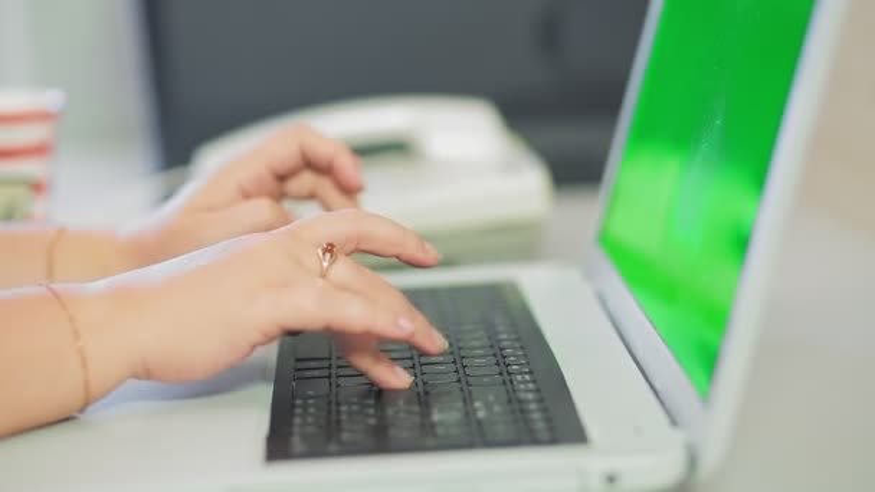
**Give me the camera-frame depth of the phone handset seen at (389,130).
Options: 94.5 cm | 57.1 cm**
94.5 cm

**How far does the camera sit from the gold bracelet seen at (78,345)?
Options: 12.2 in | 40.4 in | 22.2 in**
22.2 in

